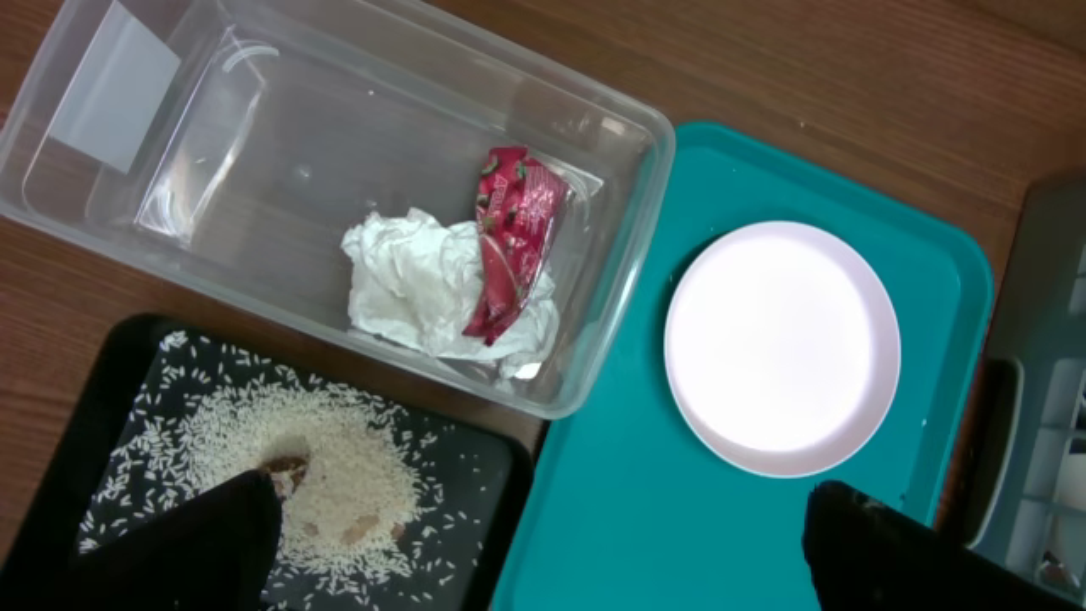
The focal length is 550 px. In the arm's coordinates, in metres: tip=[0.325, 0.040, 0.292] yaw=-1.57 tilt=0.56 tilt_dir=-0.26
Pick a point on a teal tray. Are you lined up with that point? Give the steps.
Teal tray: at (657, 532)
Where the gripper would land: (479, 398)
Error right in the image ≈ 0.132 m
Error up in the image ≈ -0.102 m
Image right, in the arm's axes = (cos(yaw), sin(yaw)) = (cos(-1.57), sin(-1.57)) = (0.001, -1.000)
Image up, in the arm's axes = (-sin(yaw), cos(yaw)) = (1.000, 0.001)
Move = error right · image right + error up · image up = 0.132 · (0.001, -1.000) + (-0.102) · (1.000, 0.001) = (-0.102, -0.132) m
Target = tip + move = (0.325, 0.040) + (-0.102, -0.132) = (0.223, -0.092) m
Length of the move = √((-0.102)² + (-0.132)²) = 0.167 m
Lined up (within 0.02 m)? 0.167 ≥ 0.02, so no
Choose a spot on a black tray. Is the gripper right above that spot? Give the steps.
Black tray: at (472, 455)
Where the gripper would land: (479, 398)
Error right in the image ≈ -0.001 m
Error up in the image ≈ -0.045 m
Image right, in the arm's axes = (cos(yaw), sin(yaw)) = (cos(-1.57), sin(-1.57)) = (0.001, -1.000)
Image up, in the arm's axes = (-sin(yaw), cos(yaw)) = (1.000, 0.001)
Move = error right · image right + error up · image up = -0.001 · (0.001, -1.000) + (-0.045) · (1.000, 0.001) = (-0.045, 0.001) m
Target = tip + move = (0.325, 0.040) + (-0.045, 0.001) = (0.280, 0.041) m
Length of the move = √((-0.045)² + 0.001²) = 0.045 m
Lined up (within 0.02 m)? 0.045 ≥ 0.02, so no
